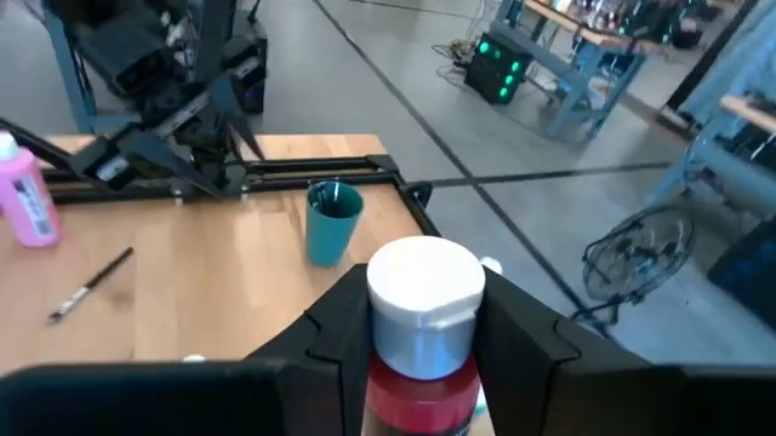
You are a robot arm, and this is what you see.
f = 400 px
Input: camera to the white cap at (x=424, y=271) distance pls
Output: I'd say 9.1cm.
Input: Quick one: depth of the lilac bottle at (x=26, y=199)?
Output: The depth is 49.2cm.
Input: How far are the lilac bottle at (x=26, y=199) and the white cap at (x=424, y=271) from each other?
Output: About 61.3cm apart.
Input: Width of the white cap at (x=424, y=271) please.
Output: Just about 2.7cm.
